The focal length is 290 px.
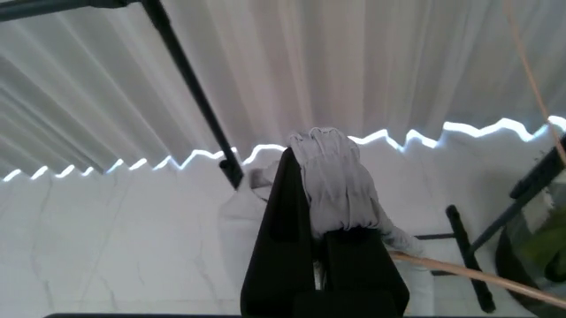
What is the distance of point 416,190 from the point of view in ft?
4.348

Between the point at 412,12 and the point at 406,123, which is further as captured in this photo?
the point at 406,123

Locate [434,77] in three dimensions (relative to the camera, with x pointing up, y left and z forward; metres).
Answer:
(0.352, -0.630, 1.196)

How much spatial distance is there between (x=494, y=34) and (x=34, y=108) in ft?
6.433

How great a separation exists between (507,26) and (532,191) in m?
0.664

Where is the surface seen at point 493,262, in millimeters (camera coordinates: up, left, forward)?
(-385, -788, 1081)

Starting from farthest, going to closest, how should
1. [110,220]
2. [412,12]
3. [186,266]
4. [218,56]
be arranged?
[110,220]
[186,266]
[218,56]
[412,12]

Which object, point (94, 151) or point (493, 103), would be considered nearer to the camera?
point (493, 103)

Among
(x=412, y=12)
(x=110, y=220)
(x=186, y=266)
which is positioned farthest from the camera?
(x=110, y=220)

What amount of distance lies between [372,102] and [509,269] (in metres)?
0.817

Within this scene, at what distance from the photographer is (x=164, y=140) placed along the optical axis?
1514 mm

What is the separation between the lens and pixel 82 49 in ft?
3.616

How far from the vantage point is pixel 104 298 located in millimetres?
1270

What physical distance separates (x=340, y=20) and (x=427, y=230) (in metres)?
0.917

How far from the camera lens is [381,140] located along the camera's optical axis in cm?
150.6

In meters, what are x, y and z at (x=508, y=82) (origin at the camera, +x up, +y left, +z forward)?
(0.336, -0.954, 1.219)

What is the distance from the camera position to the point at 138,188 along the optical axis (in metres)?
1.579

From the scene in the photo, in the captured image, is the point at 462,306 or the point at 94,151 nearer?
the point at 462,306

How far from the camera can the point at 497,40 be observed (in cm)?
106.5

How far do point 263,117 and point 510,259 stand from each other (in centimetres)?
112.6

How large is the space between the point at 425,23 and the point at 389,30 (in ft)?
0.396

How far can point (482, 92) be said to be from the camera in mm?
1270

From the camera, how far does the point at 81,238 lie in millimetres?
1463
